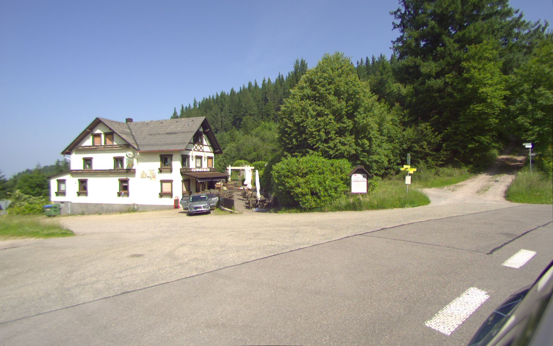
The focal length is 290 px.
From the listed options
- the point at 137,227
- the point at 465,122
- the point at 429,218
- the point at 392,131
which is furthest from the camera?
the point at 392,131

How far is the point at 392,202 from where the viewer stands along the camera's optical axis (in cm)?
1672

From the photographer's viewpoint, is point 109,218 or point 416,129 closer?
point 109,218

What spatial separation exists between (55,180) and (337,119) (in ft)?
111

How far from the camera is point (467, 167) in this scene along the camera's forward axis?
27964 mm

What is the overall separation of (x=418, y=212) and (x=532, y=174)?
12630 millimetres

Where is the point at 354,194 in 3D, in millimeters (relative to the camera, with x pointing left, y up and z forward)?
(-5354, -1576, 18756)

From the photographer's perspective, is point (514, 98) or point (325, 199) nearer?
point (325, 199)

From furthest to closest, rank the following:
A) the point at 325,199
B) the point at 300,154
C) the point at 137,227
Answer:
1. the point at 300,154
2. the point at 137,227
3. the point at 325,199

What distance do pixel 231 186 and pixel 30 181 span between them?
133 feet

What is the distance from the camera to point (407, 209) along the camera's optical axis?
14.9 m

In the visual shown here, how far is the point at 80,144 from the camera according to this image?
3344cm

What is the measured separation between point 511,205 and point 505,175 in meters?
13.4

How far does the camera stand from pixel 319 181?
718 inches

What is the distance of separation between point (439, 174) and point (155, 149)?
28031 mm

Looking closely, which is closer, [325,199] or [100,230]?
[325,199]

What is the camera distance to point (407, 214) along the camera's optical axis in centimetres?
1188

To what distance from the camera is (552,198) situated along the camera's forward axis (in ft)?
52.0

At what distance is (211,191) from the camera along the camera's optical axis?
104 feet

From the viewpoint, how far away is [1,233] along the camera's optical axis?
17.6 meters

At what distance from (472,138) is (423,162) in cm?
539

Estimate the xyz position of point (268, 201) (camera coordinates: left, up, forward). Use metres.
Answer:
(0.40, -2.64, 25.08)

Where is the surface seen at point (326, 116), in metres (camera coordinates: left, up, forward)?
(-4.42, 4.20, 23.53)
